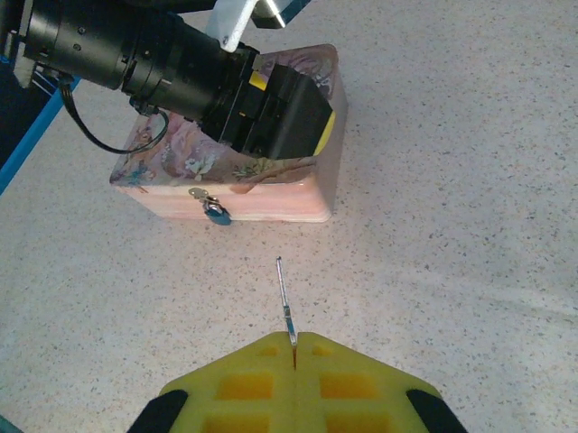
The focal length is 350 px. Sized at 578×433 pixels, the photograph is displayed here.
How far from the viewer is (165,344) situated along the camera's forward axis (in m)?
0.383

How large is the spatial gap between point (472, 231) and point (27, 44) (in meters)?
0.353

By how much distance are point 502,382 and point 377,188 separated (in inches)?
8.16

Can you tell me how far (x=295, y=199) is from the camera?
342 mm

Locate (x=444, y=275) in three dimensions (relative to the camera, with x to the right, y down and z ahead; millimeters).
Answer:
(140, 50, 320)

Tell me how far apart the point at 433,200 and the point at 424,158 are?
5.3 cm

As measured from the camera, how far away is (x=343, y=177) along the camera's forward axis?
40.1 cm

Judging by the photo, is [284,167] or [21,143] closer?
[284,167]

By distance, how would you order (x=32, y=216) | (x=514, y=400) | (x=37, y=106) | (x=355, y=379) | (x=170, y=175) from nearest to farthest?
(x=355, y=379), (x=514, y=400), (x=170, y=175), (x=32, y=216), (x=37, y=106)

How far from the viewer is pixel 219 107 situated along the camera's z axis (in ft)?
0.763

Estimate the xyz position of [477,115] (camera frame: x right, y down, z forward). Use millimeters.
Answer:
(202, -113, 380)

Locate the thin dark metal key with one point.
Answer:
(288, 317)

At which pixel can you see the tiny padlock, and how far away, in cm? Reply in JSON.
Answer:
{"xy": [215, 211], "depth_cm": 38.2}

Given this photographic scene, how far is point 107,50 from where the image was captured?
189 mm

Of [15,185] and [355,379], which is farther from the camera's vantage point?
[15,185]

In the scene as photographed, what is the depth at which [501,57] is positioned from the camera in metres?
0.403

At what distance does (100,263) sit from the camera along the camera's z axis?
0.467 metres

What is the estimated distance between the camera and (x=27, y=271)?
510 millimetres

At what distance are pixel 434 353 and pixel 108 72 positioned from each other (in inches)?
12.32
